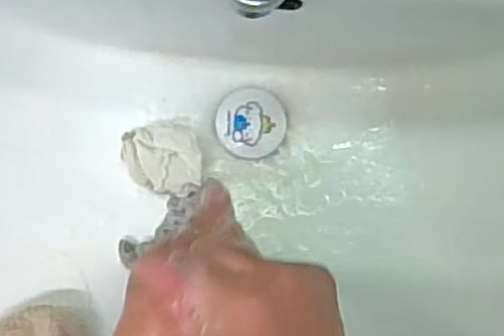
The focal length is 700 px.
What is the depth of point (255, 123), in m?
0.621
